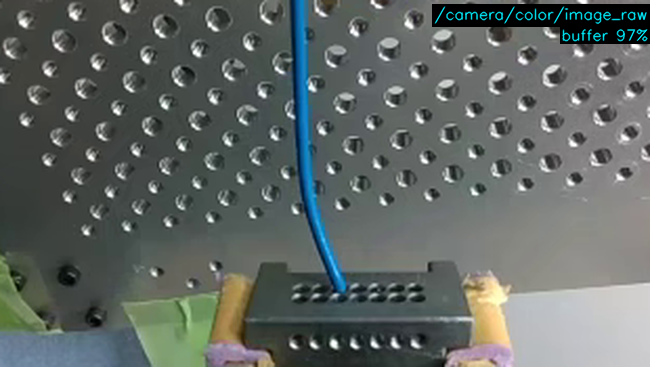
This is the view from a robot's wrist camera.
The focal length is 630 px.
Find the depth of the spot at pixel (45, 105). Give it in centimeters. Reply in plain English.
The z-distance from the camera to the spot at pixel (45, 105) is 25.9 cm.
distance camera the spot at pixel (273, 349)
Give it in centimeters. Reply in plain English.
The spot at pixel (273, 349) has a depth from the camera of 10.2 cm.
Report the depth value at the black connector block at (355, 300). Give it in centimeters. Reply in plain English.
From where the picture was taken, the black connector block at (355, 300) is about 10.6 cm away.
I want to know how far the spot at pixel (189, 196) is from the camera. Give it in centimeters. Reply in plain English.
The camera sees the spot at pixel (189, 196) at a depth of 28.4 cm.
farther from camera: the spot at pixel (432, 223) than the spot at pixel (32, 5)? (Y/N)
Y.
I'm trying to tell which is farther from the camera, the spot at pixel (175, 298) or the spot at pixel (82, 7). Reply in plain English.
In this photo, of the spot at pixel (175, 298) and the spot at pixel (82, 7), the more distant one is the spot at pixel (175, 298).
